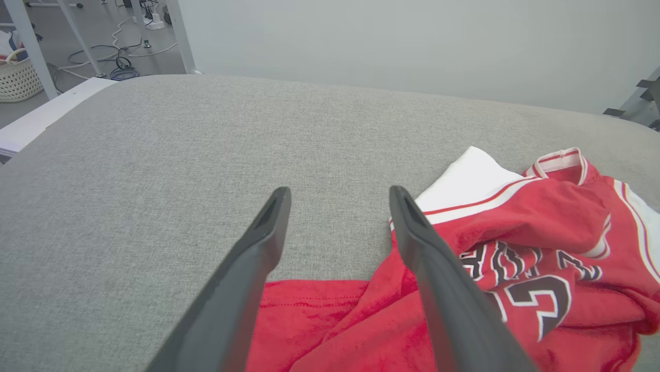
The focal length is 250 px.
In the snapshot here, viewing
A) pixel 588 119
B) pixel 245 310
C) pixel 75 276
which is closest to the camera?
pixel 245 310

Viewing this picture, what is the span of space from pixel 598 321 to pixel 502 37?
1.963 ft

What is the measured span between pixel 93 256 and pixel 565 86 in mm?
950

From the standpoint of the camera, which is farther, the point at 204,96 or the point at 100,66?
the point at 100,66

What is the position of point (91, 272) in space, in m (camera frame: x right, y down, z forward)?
(-0.174, 0.069, 0.175)

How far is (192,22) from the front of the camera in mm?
559

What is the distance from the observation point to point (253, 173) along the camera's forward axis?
0.813 ft

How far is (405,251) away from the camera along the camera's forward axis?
85 mm

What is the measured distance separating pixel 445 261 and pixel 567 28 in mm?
759

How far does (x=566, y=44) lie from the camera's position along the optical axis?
549mm

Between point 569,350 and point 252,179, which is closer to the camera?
point 569,350

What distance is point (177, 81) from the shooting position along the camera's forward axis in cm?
38.0

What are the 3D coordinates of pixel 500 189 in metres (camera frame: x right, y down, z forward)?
(0.156, 0.011, 0.226)

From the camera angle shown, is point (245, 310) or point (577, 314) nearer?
point (245, 310)

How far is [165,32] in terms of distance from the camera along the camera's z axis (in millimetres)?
1438

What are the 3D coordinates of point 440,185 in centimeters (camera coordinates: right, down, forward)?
(10.6, 0.7, 23.8)

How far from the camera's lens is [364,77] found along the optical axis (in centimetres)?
63.0

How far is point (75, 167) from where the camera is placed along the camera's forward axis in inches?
9.49

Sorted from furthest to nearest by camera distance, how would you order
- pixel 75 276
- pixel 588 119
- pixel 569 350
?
pixel 588 119, pixel 75 276, pixel 569 350

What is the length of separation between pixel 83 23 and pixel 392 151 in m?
2.157

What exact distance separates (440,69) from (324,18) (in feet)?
0.982

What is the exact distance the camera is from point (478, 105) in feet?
1.374

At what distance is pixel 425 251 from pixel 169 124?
319 mm
